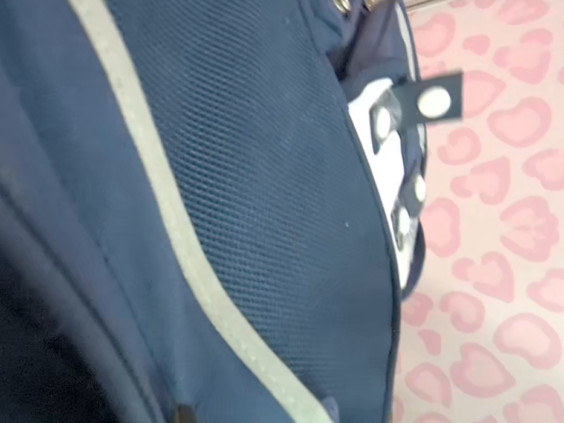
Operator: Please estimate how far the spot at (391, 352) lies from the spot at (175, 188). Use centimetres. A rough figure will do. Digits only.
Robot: 15
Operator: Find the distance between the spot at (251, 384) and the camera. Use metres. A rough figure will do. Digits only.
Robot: 0.11
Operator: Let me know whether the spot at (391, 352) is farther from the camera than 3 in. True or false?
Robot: true
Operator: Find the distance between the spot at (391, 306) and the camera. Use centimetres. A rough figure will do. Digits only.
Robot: 20
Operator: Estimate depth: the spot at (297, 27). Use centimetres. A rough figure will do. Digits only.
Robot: 14
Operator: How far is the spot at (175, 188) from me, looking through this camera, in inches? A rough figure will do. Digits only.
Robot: 3
